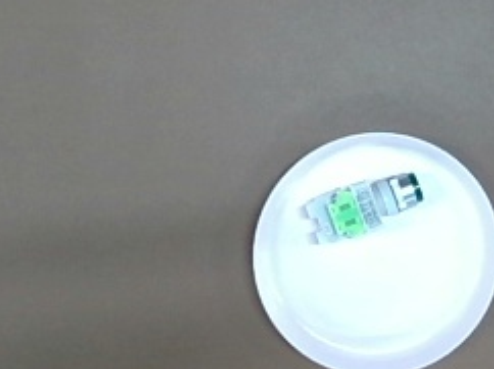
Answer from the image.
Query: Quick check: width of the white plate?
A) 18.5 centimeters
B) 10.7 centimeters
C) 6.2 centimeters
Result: A
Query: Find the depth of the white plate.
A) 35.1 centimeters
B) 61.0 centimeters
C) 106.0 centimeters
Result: B
